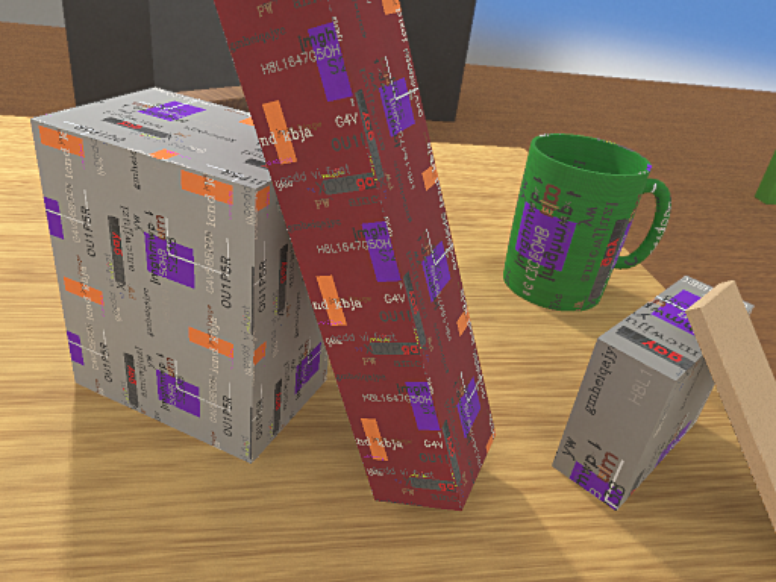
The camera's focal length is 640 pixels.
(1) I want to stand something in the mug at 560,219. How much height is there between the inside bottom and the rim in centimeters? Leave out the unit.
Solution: 10.0
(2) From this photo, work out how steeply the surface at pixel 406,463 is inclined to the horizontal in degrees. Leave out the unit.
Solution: 90
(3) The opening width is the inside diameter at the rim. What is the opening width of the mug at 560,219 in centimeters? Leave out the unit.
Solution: 7.4
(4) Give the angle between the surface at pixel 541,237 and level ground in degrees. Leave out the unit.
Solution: 88
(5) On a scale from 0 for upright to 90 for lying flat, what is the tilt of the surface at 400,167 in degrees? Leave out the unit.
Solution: 23
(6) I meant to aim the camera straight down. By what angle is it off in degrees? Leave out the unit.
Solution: 59
